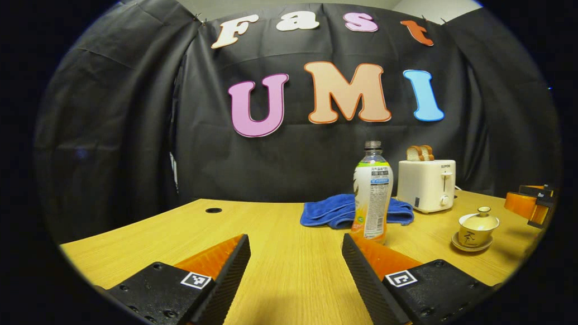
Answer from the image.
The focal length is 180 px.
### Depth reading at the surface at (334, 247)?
30.9 cm.

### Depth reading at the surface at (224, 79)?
81.5 cm.

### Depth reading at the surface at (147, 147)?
57.5 cm.

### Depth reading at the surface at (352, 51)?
68.1 cm.

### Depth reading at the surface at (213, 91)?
81.7 cm.

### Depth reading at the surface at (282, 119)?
76.3 cm.

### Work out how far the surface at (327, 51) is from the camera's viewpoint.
69.5 cm.

